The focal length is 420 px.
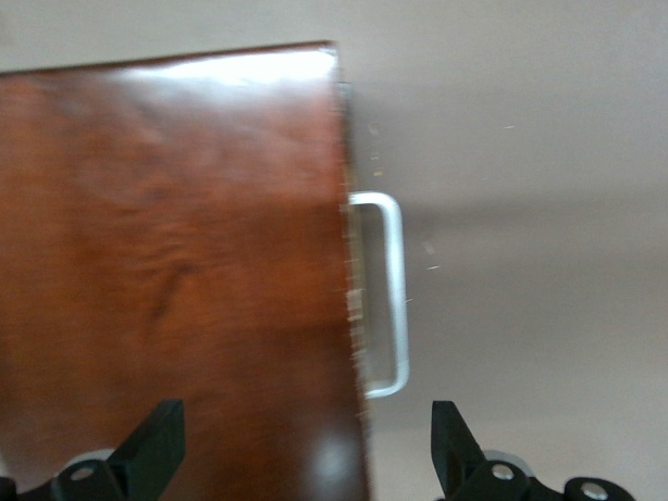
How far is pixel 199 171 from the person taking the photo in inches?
9.31

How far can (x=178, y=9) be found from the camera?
40.0 centimetres

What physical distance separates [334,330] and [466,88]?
0.963 feet

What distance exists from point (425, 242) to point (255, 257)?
0.853ft

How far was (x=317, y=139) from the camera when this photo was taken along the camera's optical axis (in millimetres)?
233

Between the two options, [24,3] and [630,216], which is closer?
[24,3]

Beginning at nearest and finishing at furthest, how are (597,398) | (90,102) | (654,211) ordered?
(90,102)
(654,211)
(597,398)

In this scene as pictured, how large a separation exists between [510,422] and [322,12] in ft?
1.714

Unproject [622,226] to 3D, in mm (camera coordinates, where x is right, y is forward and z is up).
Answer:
(318, 460, 26)

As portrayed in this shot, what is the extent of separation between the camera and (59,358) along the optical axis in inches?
10.57

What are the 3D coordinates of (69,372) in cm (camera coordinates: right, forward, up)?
(-17.2, 27.1, -7.9)

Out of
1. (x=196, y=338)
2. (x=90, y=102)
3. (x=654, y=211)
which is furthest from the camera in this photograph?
(x=654, y=211)

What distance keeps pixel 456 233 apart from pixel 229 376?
11.56 inches

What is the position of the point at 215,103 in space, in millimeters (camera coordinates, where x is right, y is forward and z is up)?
(-64, 227, 79)

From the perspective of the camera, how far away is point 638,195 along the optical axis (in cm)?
45.0

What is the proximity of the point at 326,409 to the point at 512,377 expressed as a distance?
0.327 metres

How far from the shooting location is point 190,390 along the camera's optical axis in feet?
0.907

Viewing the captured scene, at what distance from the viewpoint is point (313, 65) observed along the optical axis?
0.223 meters

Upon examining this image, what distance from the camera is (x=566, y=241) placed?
0.465 meters

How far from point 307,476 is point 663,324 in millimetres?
460

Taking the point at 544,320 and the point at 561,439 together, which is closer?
the point at 544,320

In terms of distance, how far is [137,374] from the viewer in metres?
0.272

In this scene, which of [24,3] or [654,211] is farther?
[654,211]
